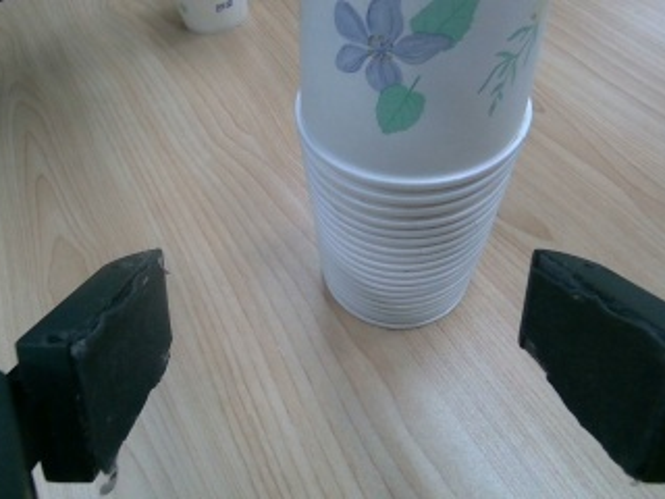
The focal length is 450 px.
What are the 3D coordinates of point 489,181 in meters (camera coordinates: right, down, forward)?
(0.046, -0.020, 0.135)

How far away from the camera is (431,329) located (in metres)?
0.209

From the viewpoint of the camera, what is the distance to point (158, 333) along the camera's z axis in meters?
0.086

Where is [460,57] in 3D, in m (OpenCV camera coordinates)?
(0.029, -0.043, 0.103)

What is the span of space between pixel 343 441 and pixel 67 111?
11.60 inches

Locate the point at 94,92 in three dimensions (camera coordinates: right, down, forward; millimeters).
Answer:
(-176, -116, 323)

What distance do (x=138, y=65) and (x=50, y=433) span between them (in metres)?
0.338

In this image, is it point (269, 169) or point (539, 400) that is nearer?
point (539, 400)

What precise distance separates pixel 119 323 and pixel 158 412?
0.476 feet

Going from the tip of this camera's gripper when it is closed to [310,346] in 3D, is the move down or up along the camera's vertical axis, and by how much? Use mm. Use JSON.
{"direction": "down", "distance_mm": 38}

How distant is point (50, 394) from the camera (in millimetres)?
62

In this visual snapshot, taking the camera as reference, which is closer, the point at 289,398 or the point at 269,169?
the point at 289,398

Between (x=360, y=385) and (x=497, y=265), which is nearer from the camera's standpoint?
(x=360, y=385)

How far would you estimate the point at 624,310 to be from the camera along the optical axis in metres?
0.071

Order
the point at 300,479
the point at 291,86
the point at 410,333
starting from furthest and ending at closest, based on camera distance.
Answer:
the point at 291,86
the point at 410,333
the point at 300,479

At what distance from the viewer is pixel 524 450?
17.9 cm

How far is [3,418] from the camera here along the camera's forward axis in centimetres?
5.5

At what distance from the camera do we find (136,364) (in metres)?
0.077

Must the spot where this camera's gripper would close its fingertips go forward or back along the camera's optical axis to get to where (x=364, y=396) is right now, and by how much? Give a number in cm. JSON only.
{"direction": "forward", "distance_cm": 8.1}

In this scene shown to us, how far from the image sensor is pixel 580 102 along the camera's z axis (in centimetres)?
27.9

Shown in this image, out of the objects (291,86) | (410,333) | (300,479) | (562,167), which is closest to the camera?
(300,479)

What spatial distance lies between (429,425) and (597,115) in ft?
0.684

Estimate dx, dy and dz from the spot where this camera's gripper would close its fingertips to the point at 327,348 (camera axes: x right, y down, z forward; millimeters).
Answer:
(-5, 39, 94)

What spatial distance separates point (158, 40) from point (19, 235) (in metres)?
0.191

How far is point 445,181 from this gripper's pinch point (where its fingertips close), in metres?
0.041

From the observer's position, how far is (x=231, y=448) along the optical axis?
0.611ft

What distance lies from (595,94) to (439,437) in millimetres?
228
